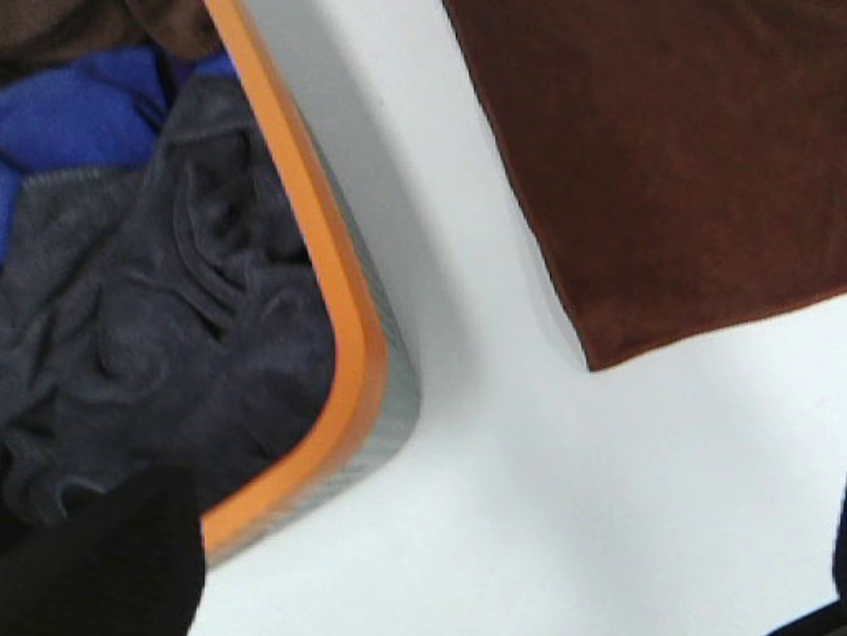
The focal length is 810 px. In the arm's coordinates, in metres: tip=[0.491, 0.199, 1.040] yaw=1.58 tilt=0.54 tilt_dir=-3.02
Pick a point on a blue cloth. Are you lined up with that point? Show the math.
Blue cloth: at (88, 113)
Where the gripper would land: (543, 473)
Gap right in the image ≈ -0.224 m
Gap up in the image ≈ 0.172 m
Image right, in the arm's axes = (cos(yaw), sin(yaw)) = (cos(1.58), sin(1.58)) = (-0.009, 1.000)
Image up, in the arm's axes = (-sin(yaw), cos(yaw)) = (-1.000, -0.009)
Move = gap right * image right + gap up * image up = -0.224 * (-0.009, 1.000) + 0.172 * (-1.000, -0.009) = (-0.170, -0.226) m
Goal = tip + move = (0.491, 0.199) + (-0.170, -0.226) = (0.321, -0.027) m
Length of the move = sqrt((-0.170)^2 + (-0.226)^2) = 0.283 m
Lined up (within 0.02 m)? 0.283 >= 0.02, so no
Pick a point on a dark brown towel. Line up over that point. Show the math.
Dark brown towel: at (742, 132)
Where the gripper would land: (543, 473)
Gap right in the image ≈ 0.112 m
Gap up in the image ≈ 0.193 m
Image right, in the arm's axes = (cos(yaw), sin(yaw)) = (cos(1.58), sin(1.58)) = (-0.009, 1.000)
Image up, in the arm's axes = (-sin(yaw), cos(yaw)) = (-1.000, -0.009)
Move = gap right * image right + gap up * image up = 0.112 * (-0.009, 1.000) + 0.193 * (-1.000, -0.009) = (-0.194, 0.110) m
Goal = tip + move = (0.491, 0.199) + (-0.194, 0.110) = (0.297, 0.309) m
Length of the move = sqrt((-0.194)^2 + 0.110^2) = 0.223 m
Lined up to begin with (within 0.02 m)? 0.223 >= 0.02, so no
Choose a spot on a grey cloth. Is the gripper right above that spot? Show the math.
Grey cloth: at (165, 334)
Where the gripper would land: (543, 473)
Gap right in the image ≈ -0.160 m
Gap up in the image ≈ 0.057 m
Image right, in the arm's axes = (cos(yaw), sin(yaw)) = (cos(1.58), sin(1.58)) = (-0.009, 1.000)
Image up, in the arm's axes = (-sin(yaw), cos(yaw)) = (-1.000, -0.009)
Move = gap right * image right + gap up * image up = -0.160 * (-0.009, 1.000) + 0.057 * (-1.000, -0.009) = (-0.056, -0.161) m
Goal = tip + move = (0.491, 0.199) + (-0.056, -0.161) = (0.435, 0.038) m
Length of the move = sqrt((-0.056)^2 + (-0.161)^2) = 0.170 m
Lined up (within 0.02 m)? 0.170 >= 0.02, so no
